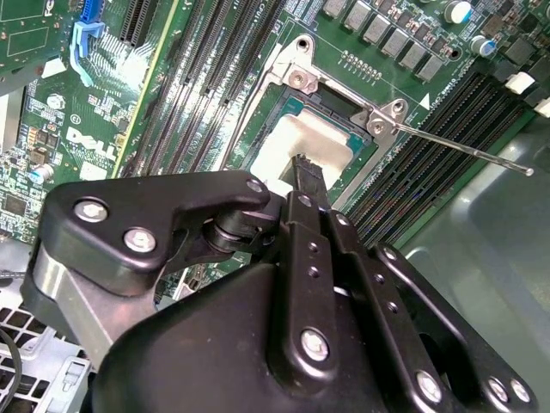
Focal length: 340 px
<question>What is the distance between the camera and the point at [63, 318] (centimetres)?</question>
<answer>~8 centimetres</answer>
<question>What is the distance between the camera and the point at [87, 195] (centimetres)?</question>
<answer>~7 centimetres</answer>
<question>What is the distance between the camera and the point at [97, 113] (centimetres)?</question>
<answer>~17 centimetres</answer>
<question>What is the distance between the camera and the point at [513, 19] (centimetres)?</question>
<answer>~15 centimetres</answer>
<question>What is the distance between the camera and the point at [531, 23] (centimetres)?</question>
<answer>~15 centimetres</answer>
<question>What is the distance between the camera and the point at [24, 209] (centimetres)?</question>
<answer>~20 centimetres</answer>
